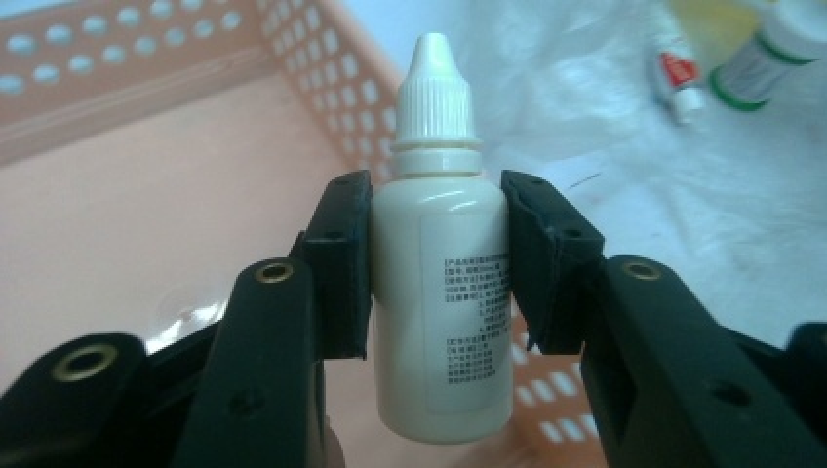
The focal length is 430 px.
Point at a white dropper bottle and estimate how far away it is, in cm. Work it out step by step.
Position in the image: (443, 264)
Opposite edges: (374, 240), (508, 237)
Size in the image = sqrt((508 - 374)^2 + (240 - 237)^2) = 134 px
True size: about 2.6 cm
Distance = focal length * true size / size in the image = 430 * 2.6 / 134 = 8.3 cm
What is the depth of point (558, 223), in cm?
7.0
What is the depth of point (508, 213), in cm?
8.3
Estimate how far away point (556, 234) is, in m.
0.07
